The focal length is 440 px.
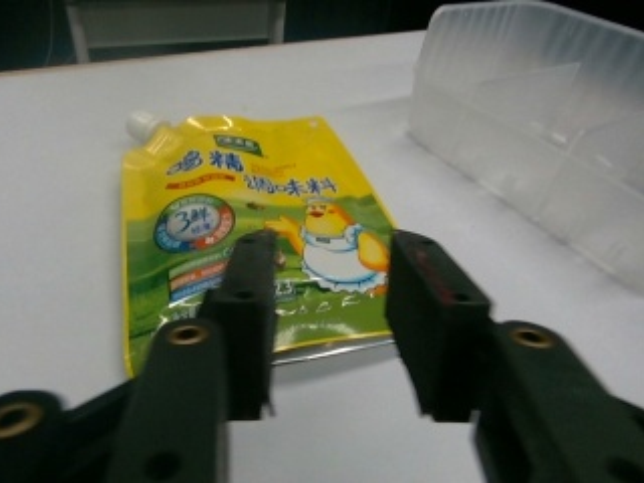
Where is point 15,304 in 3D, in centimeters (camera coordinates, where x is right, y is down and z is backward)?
(-14.1, 2.9, -19.0)

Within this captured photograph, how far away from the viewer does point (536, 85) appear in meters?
0.347

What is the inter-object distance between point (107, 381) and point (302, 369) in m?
0.081

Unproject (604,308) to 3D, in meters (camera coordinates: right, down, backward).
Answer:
(0.154, 0.037, -0.249)

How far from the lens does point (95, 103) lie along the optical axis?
0.334 m

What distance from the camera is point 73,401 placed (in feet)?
0.534

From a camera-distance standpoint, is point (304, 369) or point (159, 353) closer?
point (159, 353)

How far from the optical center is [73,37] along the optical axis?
4.596 ft

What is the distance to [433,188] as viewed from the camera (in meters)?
0.313

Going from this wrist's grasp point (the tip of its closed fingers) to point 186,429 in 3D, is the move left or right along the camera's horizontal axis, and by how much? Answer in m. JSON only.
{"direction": "left", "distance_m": 0.017}

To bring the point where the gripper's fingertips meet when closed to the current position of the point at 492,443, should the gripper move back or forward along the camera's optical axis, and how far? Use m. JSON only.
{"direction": "back", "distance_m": 0.044}

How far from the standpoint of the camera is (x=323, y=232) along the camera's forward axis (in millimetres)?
230

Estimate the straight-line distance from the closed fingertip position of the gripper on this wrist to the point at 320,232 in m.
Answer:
0.116

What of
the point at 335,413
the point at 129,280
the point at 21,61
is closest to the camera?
the point at 335,413

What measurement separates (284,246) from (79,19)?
1.590m

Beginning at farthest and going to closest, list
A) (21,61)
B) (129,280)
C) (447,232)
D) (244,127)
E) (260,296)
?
(21,61) > (244,127) > (447,232) > (129,280) > (260,296)

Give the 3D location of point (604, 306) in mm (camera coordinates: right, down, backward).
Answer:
(155, 36, -251)

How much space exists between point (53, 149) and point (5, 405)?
0.916ft

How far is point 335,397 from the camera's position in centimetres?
18.4

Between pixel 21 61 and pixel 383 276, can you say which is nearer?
pixel 383 276

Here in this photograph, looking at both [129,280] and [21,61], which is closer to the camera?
[129,280]

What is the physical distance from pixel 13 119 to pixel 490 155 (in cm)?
34.0

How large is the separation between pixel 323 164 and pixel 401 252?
205 millimetres

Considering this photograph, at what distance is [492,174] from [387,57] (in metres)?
0.259

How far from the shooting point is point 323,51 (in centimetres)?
48.9

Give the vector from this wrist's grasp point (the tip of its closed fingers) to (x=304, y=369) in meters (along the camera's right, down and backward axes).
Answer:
(-0.009, 0.048, -0.077)

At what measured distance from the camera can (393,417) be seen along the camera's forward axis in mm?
181
